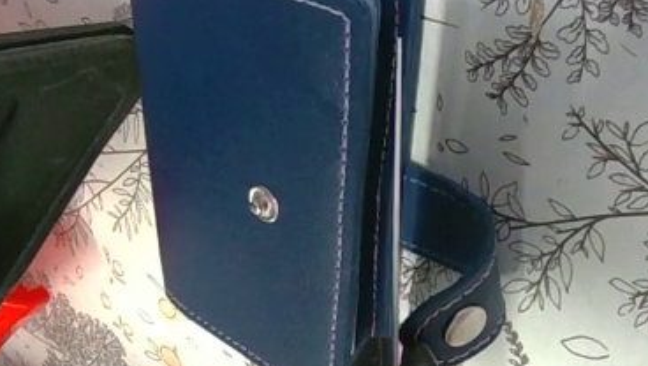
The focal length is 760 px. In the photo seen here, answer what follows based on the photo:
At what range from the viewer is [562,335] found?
15.8 cm

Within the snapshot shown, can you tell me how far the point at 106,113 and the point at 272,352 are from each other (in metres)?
0.07

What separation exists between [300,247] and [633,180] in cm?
7.2

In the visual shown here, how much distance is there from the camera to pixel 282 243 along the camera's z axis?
17.3 centimetres

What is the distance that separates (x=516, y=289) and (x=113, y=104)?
0.11m

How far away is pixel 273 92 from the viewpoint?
158 millimetres

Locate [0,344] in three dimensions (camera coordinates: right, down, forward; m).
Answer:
(-0.129, 0.066, 0.316)

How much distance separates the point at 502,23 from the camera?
14.2 cm

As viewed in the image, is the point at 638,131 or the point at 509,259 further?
the point at 509,259

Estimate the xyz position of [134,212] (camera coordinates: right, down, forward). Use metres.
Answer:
(-0.061, 0.010, 0.258)

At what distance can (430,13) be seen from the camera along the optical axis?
0.15 metres

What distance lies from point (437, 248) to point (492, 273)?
0.058ft

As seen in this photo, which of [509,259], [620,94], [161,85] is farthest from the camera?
[161,85]

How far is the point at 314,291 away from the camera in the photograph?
0.17m

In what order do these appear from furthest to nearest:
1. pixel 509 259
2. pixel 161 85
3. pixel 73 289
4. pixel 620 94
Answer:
pixel 73 289 > pixel 161 85 > pixel 509 259 > pixel 620 94

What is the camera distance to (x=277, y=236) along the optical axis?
0.17 m

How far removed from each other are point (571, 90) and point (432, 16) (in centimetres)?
3.2

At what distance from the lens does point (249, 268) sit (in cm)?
18.5

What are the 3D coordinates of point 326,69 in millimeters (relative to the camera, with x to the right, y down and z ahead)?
(1, -21, 146)

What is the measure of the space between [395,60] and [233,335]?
0.305 ft

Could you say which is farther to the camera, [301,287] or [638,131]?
[301,287]

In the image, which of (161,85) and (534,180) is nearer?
(534,180)

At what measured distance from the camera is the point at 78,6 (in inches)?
9.22
